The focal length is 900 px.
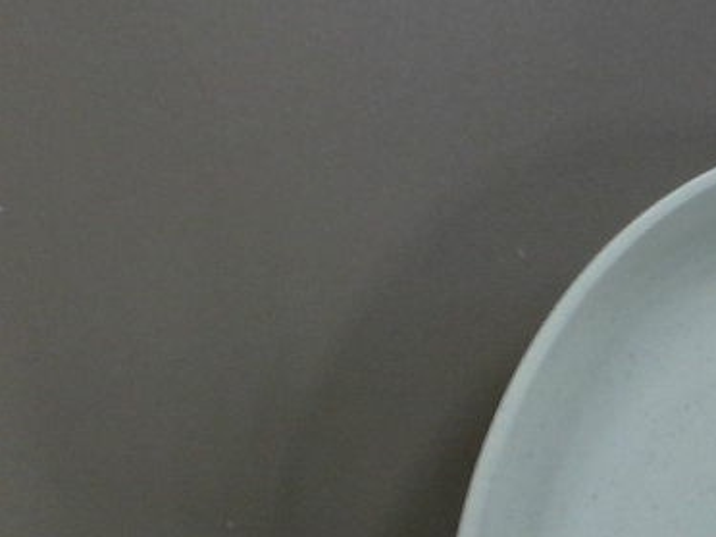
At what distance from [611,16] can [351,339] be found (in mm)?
95

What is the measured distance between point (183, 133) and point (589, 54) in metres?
0.09

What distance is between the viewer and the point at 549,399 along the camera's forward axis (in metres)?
0.17

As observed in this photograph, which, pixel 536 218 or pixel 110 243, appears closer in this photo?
pixel 110 243

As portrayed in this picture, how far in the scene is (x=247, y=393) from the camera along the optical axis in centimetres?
16.8

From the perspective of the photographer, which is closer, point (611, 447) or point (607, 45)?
point (611, 447)

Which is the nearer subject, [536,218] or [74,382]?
[74,382]

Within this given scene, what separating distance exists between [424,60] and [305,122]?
29 millimetres

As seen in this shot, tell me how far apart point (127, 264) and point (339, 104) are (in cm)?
5.2

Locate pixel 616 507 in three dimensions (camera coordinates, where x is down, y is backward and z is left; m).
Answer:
(0.047, -0.175, -0.051)

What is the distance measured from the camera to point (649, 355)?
178 millimetres

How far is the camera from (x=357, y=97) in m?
0.18

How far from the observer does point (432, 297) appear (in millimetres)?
179

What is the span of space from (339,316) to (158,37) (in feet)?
0.21

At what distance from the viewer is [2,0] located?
165 mm

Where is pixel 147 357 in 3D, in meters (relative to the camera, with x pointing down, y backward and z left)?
(0.016, -0.164, 0.038)

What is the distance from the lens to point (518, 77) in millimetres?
190

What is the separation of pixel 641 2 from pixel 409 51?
0.193ft

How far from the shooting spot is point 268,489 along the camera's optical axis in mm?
167

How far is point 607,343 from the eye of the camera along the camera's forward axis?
173 millimetres

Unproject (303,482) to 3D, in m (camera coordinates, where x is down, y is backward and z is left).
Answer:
(0.040, -0.168, 0.010)
